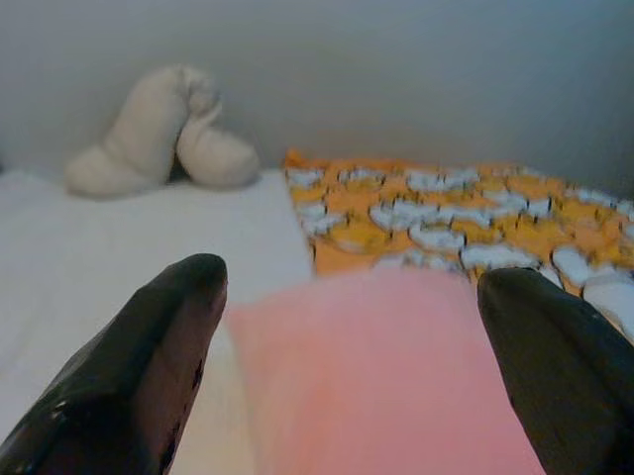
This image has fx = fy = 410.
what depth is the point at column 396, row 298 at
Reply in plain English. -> Somewhere near 13.5in.
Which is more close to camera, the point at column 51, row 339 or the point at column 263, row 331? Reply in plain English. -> the point at column 263, row 331
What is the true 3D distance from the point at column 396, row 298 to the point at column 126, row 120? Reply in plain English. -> Best guess: 35.7in.
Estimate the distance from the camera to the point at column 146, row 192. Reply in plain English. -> I'd say 39.6in.
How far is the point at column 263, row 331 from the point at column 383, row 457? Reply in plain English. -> That's roughly 6.8in.
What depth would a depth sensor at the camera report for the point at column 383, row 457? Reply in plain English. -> It's 8.5in away.
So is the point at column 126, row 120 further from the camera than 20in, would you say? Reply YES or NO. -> YES.
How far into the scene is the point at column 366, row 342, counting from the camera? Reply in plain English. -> That's 11.6in.
